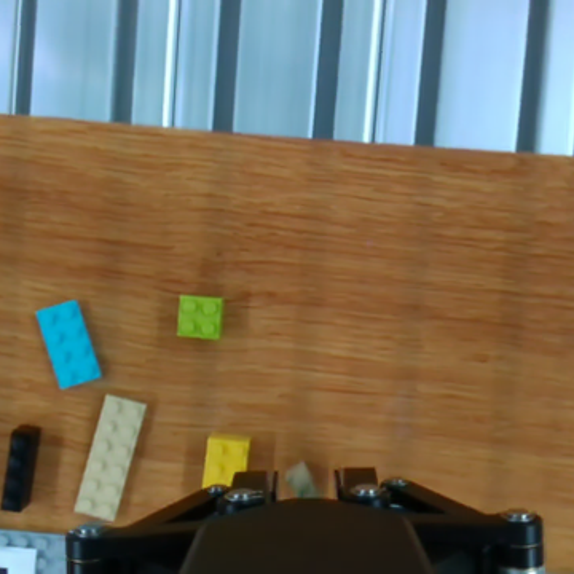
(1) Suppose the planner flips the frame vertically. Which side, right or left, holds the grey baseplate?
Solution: left
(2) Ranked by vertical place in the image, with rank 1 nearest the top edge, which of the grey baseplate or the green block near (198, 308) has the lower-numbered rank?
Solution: the green block
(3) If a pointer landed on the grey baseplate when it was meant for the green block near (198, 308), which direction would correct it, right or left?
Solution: right
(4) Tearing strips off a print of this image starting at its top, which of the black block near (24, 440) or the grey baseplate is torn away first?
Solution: the black block
